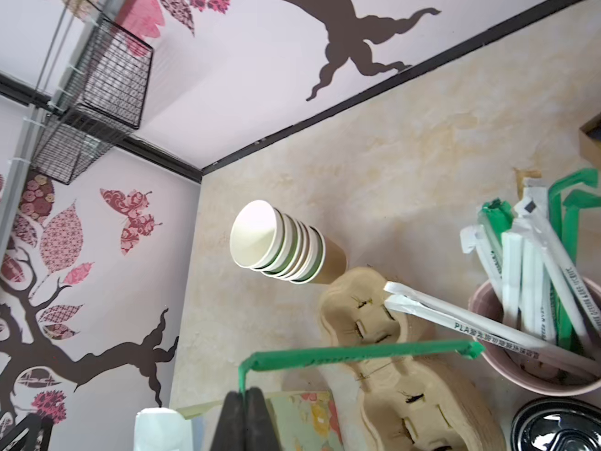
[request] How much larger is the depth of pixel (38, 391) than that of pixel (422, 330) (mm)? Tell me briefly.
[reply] About 199 millimeters.
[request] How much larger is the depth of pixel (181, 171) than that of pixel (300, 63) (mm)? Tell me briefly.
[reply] About 320 millimeters.
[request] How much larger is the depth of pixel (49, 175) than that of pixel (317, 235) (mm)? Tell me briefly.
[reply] About 156 millimeters.
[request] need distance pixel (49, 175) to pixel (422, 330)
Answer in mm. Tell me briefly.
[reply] Best guess: 791 millimeters.
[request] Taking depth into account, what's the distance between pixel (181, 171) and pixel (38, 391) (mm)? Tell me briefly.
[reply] Somewhere around 633 millimeters.
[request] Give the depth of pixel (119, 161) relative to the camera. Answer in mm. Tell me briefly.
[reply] It's about 777 millimeters away.
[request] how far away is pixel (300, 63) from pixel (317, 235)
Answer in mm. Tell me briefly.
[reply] Around 323 millimeters.
